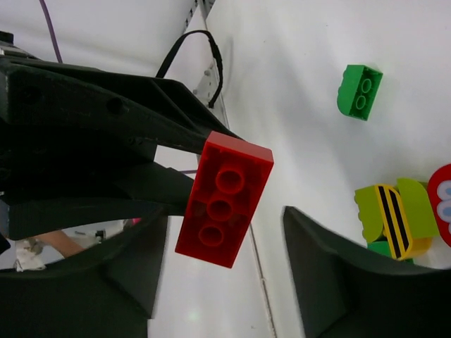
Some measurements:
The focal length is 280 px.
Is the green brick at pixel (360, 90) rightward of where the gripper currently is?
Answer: yes
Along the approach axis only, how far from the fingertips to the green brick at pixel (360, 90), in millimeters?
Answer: I'd say 149 mm.
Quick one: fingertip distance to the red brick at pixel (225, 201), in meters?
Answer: Looks like 0.018 m.
